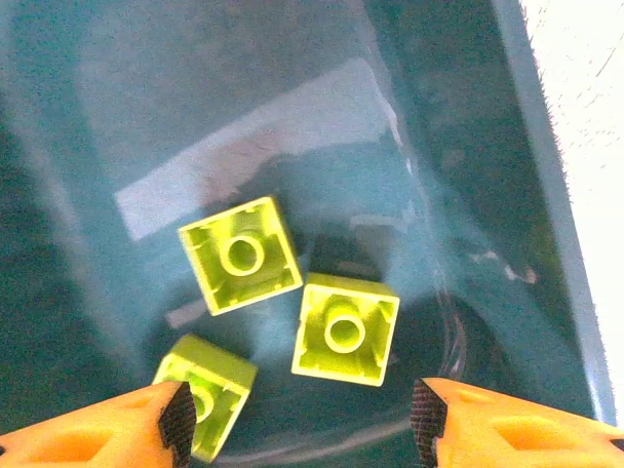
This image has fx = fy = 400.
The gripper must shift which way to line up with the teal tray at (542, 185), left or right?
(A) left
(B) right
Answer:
B
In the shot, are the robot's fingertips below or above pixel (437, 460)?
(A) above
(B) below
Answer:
A
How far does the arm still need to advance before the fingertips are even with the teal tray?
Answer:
1.2 cm
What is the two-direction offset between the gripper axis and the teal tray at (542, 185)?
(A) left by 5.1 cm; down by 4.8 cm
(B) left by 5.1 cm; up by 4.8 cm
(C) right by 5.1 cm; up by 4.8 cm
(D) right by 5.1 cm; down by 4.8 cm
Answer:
C
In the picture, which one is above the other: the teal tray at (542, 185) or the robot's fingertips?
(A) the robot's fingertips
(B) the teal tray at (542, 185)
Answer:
B
